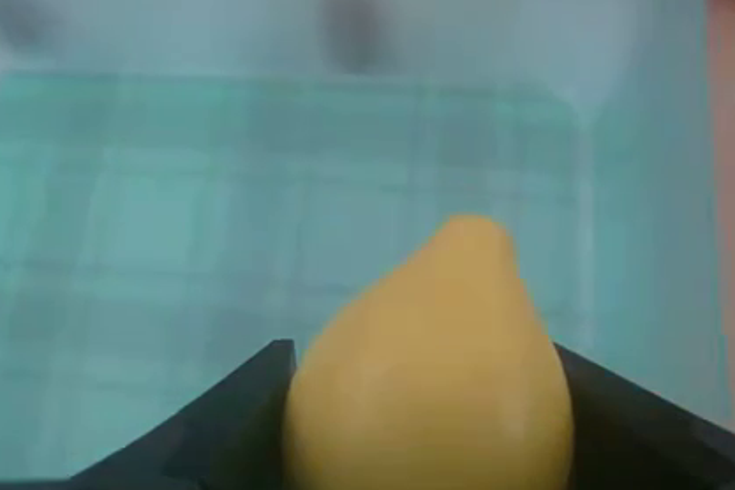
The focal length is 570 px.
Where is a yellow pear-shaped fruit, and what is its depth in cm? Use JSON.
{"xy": [430, 425], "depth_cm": 7.3}
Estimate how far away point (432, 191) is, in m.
0.204
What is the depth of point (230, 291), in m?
0.199
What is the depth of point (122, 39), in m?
0.212
